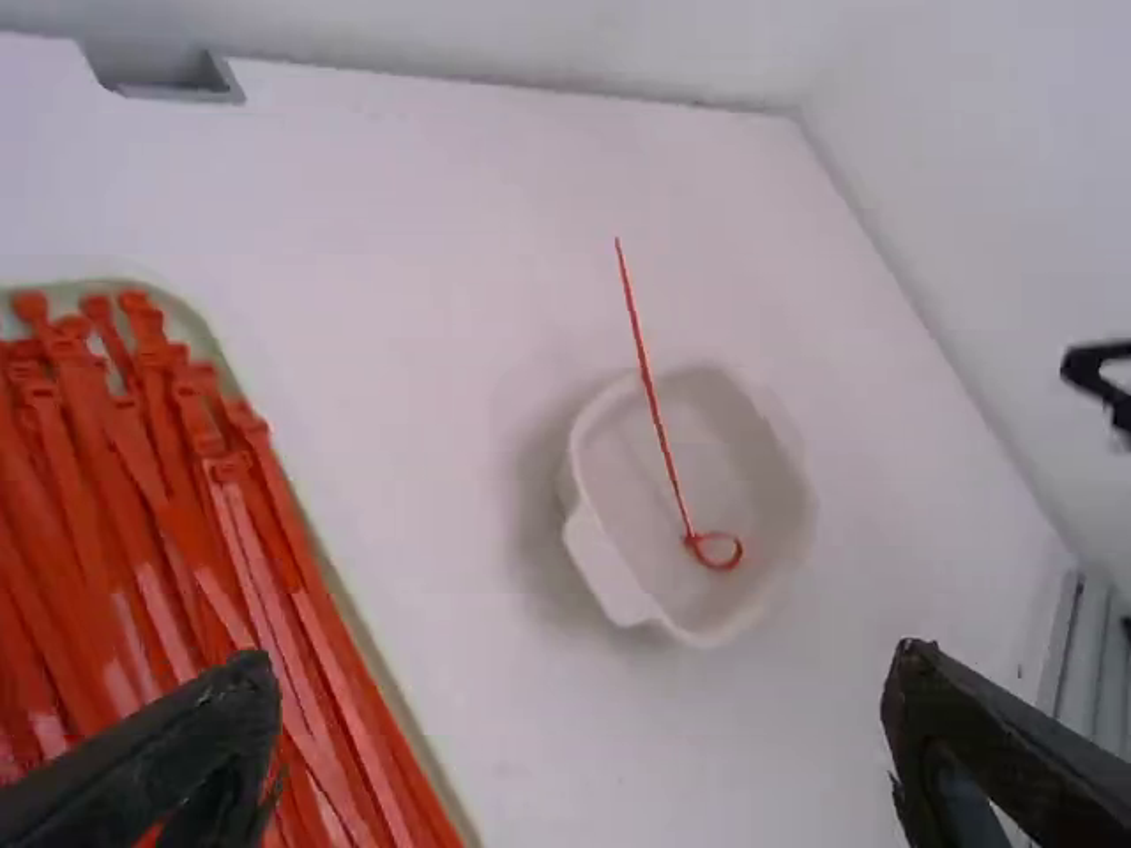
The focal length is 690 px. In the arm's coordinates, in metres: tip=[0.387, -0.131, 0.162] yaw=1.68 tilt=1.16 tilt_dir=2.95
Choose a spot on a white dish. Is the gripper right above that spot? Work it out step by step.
White dish: pixel (760, 479)
Where the gripper would land: (248, 813)
Error right in the image ~ 0.272 m
Error up in the image ~ 0.214 m
Image right, in the arm's axes = (cos(yaw), sin(yaw)) = (cos(1.68), sin(1.68)) = (-0.109, 0.994)
Image up, in the arm's axes = (-sin(yaw), cos(yaw)) = (-0.994, -0.109)
Move = error right * image right + error up * image up = 0.272 * (-0.109, 0.994) + 0.214 * (-0.994, -0.109) = (-0.242, 0.247) m
Goal = tip + move = (0.387, -0.131) + (-0.242, 0.247) = (0.145, 0.116) m
Length of the move = sqrt((-0.242)**2 + 0.247**2) = 0.346 m
Lined up (within 0.02 m)? 0.346 >= 0.02, so no
